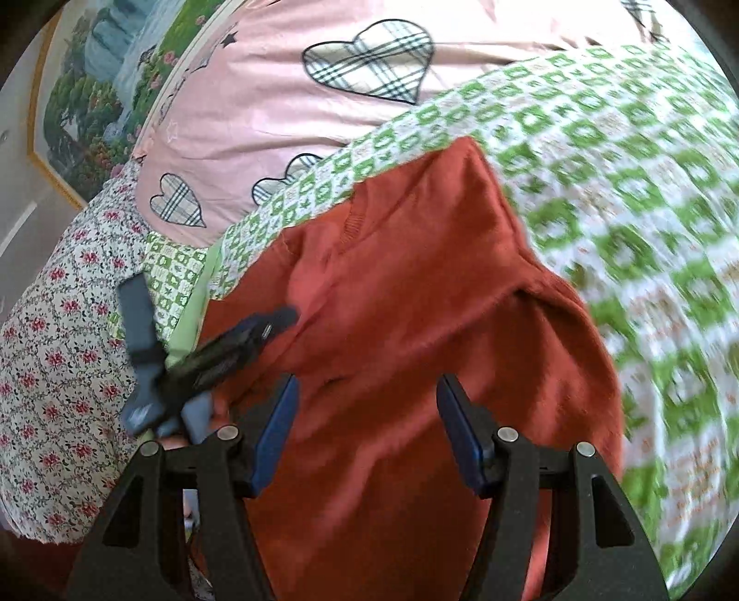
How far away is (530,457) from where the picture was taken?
0.061m

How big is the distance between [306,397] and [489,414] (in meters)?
0.215

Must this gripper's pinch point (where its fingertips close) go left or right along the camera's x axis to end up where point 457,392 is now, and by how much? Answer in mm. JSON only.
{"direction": "right", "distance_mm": 31}

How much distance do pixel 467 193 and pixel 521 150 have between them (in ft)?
0.259

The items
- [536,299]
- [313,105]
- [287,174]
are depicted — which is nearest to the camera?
[536,299]

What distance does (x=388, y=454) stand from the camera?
0.553 feet

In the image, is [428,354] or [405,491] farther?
[428,354]

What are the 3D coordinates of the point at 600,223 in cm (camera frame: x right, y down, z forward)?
(15.9, -5.5, 13.9)

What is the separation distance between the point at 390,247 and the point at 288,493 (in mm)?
252

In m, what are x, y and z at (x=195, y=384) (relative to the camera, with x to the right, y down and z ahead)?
(-0.125, 0.059, 0.175)

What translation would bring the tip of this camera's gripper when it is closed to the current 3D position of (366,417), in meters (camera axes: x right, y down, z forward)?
(-0.001, 0.048, 0.073)

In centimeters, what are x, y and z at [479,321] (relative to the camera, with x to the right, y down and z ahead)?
(7.1, 1.1, 17.0)

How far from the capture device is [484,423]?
0.078m

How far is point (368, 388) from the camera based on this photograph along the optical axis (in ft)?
0.725

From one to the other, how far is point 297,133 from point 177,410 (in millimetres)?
467

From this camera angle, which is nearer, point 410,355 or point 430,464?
point 430,464

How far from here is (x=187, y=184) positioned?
53.1cm

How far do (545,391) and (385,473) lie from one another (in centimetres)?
11.1

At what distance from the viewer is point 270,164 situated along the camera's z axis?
49.2 cm

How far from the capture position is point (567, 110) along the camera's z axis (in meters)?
0.185

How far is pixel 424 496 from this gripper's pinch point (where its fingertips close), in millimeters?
78

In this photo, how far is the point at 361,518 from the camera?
150 mm

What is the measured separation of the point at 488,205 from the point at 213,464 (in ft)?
0.759

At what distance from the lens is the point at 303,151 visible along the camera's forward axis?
0.469 metres

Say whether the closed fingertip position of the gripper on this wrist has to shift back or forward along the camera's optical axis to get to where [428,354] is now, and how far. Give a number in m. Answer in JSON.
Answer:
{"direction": "forward", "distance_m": 0.059}

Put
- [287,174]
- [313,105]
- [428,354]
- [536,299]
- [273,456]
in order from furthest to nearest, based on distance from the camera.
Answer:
[287,174] > [313,105] > [428,354] > [536,299] > [273,456]

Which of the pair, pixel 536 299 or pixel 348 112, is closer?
pixel 536 299
